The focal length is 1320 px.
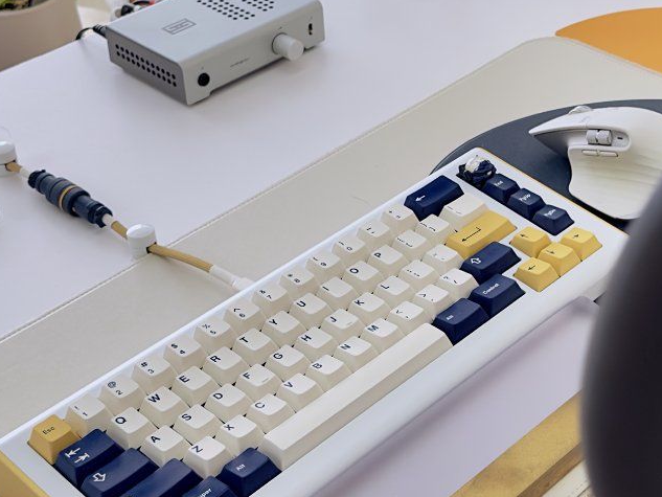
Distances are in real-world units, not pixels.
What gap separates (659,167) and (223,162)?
0.93 feet

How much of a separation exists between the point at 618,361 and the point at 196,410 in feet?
1.45

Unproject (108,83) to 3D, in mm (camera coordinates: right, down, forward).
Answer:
(-161, -121, 975)

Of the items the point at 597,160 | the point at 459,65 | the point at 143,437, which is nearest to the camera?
the point at 143,437

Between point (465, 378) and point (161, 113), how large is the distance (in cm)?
37

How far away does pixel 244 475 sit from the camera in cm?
60

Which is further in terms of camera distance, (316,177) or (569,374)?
(316,177)

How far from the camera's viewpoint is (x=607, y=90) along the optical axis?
895 mm

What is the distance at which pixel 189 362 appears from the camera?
0.65 metres

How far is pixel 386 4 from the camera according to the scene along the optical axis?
1.04 meters

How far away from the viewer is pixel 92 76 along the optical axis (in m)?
0.98

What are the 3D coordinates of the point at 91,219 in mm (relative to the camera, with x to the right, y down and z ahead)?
(-144, -19, 819)

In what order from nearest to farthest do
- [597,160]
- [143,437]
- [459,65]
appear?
[143,437], [597,160], [459,65]

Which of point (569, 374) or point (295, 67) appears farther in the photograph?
point (295, 67)

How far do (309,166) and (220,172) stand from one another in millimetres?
58

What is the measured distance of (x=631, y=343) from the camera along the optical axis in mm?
199

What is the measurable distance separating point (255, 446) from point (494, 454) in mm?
113

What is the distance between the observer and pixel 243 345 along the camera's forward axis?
655 mm

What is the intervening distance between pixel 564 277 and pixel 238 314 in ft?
0.57

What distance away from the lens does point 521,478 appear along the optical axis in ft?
2.03

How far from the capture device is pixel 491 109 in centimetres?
89

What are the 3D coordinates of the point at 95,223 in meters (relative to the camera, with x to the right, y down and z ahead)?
(-0.14, -0.02, 0.82)

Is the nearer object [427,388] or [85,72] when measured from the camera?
[427,388]
